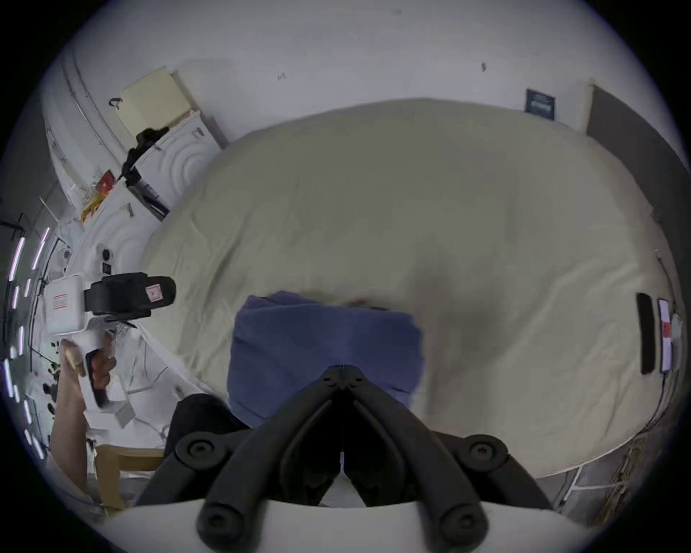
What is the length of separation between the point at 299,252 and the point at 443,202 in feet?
0.807

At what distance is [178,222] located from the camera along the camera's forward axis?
23.04 inches

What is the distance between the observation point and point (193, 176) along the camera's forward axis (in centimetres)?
90.6

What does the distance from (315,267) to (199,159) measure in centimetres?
127.1

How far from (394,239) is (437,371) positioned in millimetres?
181

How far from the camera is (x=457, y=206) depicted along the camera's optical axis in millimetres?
281

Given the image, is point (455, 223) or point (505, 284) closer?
point (505, 284)

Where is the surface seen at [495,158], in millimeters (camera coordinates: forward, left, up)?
(317, -327, 257)

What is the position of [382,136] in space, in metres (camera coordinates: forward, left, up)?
(0.463, -0.100, 0.380)

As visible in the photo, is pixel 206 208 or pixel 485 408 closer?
pixel 485 408

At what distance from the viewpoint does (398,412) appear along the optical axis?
0.209 feet

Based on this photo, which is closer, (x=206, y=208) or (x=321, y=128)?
(x=206, y=208)

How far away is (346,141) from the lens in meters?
0.494

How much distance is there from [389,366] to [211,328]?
11.82 inches

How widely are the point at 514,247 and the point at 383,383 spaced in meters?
0.252

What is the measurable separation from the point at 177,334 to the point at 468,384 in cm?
50.1

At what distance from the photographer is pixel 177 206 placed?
2.318 ft

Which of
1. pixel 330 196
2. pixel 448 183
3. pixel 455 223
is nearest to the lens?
pixel 455 223

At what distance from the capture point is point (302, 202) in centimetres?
38.5

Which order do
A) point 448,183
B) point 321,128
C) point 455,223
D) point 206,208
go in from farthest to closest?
point 321,128 > point 206,208 > point 448,183 > point 455,223

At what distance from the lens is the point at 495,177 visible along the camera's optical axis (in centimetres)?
29.1

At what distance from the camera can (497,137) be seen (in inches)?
14.23

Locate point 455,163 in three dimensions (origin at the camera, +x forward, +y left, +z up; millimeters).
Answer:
(335, -223, 230)
